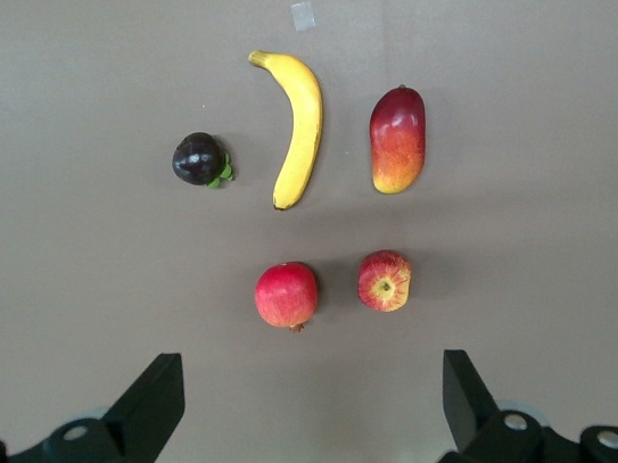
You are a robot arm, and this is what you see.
- If a pointer moved straight across the picture from left to right, would it pass the banana near (296, 79) before the elongated red-yellow fruit near (400, 115)?
- yes
- Relative to the red fruit near (286, 291), is a rightward gripper move in the camera view a move away from or toward it?
- away from
- With respect to the banana near (296, 79), does a rightward slide of the gripper in the camera image move it away from it or toward it?
- away from it
